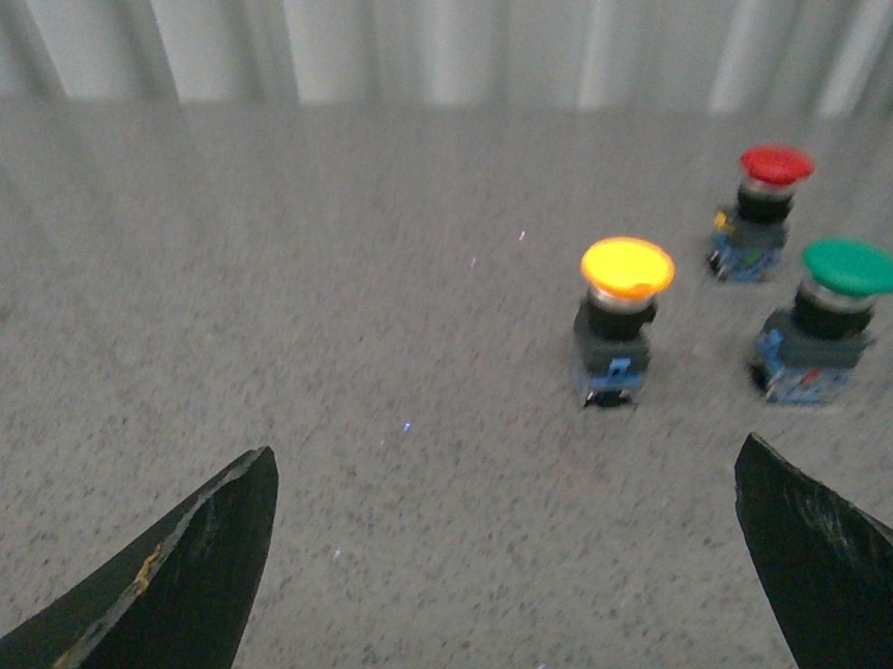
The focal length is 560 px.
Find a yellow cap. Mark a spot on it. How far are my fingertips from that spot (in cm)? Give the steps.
Where the fingertips would meet: pixel (495, 460), depth ≈ 10.2 cm
Yellow cap: pixel (628, 268), depth ≈ 23.5 cm
Ahead = object depth − fingertip depth = 23.5 − 10.2 = 13.3 cm
Right of the fingertips ≈ 6.8 cm
Down from the fingertips ≈ -5.3 cm
Straight-line distance = √(ahead² + right² + down²) = √(13.3² + 6.8² + (-5.3)²) = 15.8 cm
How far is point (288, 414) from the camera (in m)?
0.271
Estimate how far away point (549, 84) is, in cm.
60.6
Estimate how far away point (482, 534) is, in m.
0.219
